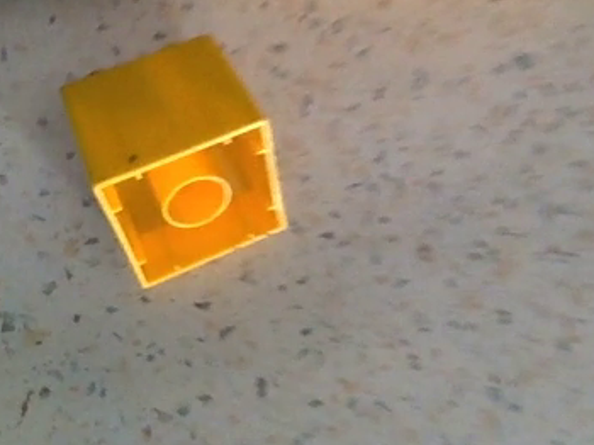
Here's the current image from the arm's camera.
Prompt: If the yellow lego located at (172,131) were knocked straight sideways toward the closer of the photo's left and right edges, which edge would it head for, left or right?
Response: left

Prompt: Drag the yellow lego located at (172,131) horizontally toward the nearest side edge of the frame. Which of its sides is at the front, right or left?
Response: left

